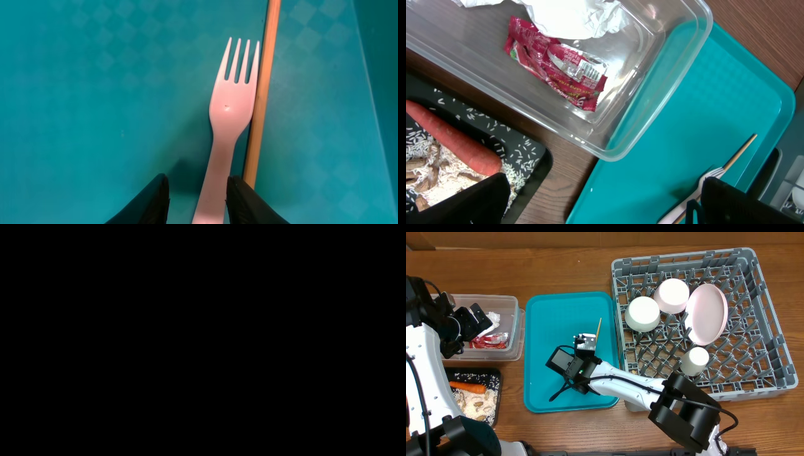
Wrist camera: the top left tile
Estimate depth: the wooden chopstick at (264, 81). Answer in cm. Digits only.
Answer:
12.0
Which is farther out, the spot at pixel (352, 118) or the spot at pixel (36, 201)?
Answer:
spot at pixel (36, 201)
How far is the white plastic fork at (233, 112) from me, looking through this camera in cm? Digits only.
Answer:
11.8
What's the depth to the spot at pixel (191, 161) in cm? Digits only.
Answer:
12.6
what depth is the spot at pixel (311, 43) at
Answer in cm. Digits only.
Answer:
12.2
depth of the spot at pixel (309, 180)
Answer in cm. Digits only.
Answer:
11.5
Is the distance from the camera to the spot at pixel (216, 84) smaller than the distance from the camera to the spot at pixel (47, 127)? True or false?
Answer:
True
